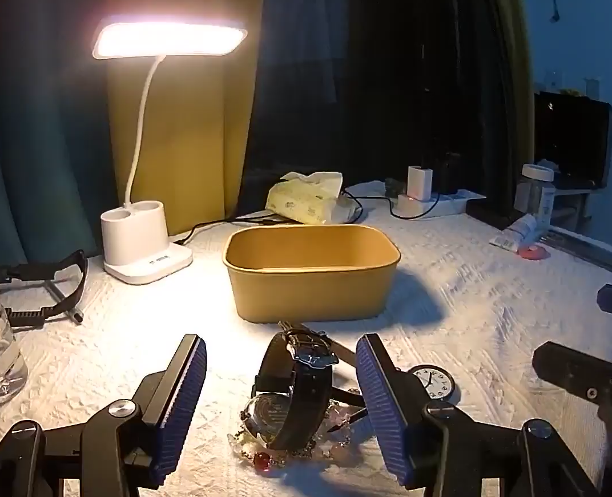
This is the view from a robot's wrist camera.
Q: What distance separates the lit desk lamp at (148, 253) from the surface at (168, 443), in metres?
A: 0.386 m
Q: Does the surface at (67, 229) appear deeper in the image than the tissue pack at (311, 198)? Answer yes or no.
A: no
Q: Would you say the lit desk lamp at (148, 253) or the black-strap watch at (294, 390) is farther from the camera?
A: the lit desk lamp
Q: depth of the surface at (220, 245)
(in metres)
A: 0.491 m
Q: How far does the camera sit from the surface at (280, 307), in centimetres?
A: 30.6 cm
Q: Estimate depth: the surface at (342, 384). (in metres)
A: 0.242 m
